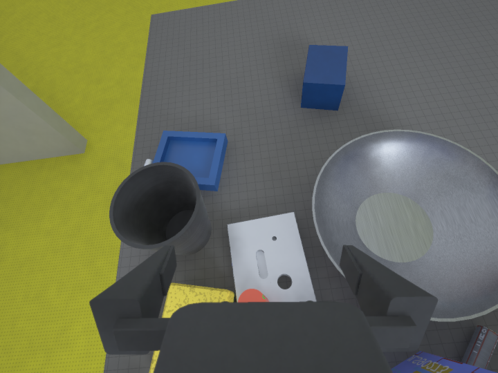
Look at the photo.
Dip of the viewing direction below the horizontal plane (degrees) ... 64
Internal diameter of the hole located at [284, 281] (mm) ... 14
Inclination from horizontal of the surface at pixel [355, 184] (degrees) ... 35
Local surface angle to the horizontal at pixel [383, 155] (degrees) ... 43
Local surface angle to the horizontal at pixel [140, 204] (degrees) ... 82
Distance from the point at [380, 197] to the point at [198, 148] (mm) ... 218
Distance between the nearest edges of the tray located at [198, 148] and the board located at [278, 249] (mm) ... 46
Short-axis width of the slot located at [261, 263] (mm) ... 9
